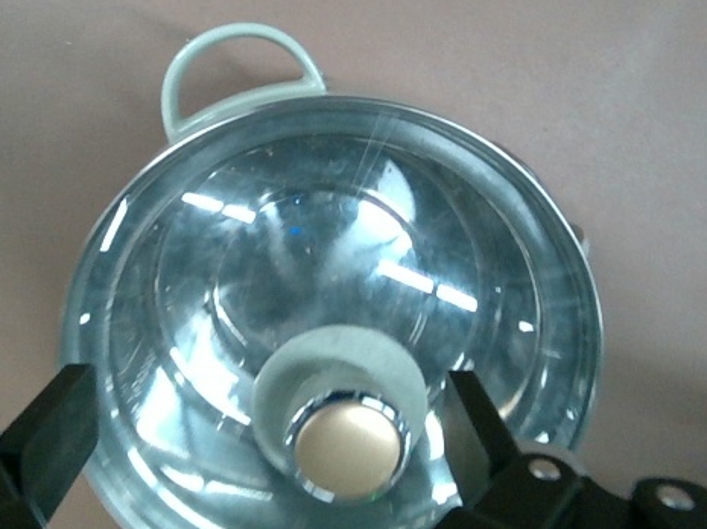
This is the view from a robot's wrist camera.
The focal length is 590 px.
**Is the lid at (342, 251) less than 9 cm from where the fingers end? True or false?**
False

